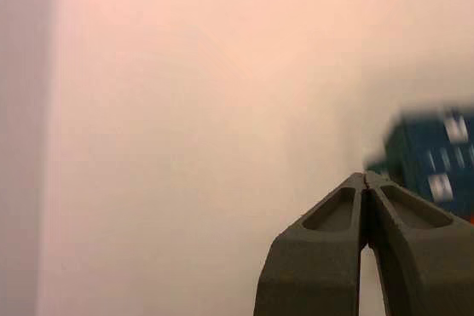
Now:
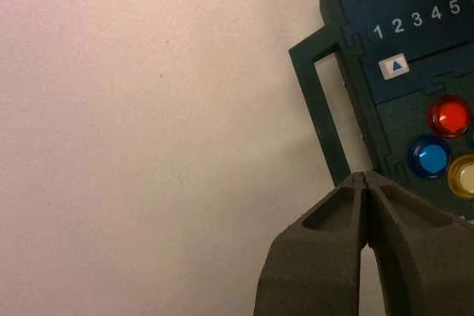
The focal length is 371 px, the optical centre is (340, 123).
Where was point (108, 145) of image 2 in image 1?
[198, 210]
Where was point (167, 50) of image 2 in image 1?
[263, 147]
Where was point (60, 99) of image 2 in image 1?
[174, 167]
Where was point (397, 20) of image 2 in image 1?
[446, 157]
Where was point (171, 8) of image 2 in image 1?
[275, 119]
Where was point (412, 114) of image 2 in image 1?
hidden
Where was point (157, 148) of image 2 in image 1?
[234, 220]
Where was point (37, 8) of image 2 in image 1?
[182, 100]
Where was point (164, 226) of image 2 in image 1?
[221, 289]
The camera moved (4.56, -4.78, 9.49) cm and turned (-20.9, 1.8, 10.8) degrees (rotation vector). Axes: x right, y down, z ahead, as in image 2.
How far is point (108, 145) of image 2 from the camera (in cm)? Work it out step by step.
In image 1: (198, 210)
Lens distortion: small
Without the rotation = (198, 210) rotated by (20.9, -1.8, -10.8) degrees = (195, 100)
Parallax in x = 195 − 108 = 87 px
Pixels from centre = 195 − 340 = -145 px
Depth = (focal length × move right − pixels from centre × move ahead) / parallax = (371 × 4.56 − (-145) × 9.49) / 87 = (1691.76 − (-1376.05)) / 87 = 3067.81 / 87 = 35.3 cm
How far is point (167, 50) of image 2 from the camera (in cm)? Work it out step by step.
In image 1: (263, 147)
Lens distortion: small
Without the rotation = (263, 147) rotated by (20.9, -1.8, -10.8) degrees = (241, 25)
Parallax in x = 241 − 167 = 74 px
Pixels from centre = 241 − 340 = -99 px
Depth = (focal length × move right − pixels from centre × move ahead) / parallax = (371 × 4.56 − (-99) × 9.49) / 74 = (1691.76 − (-939.51)) / 74 = 2631.27 / 74 = 35.6 cm
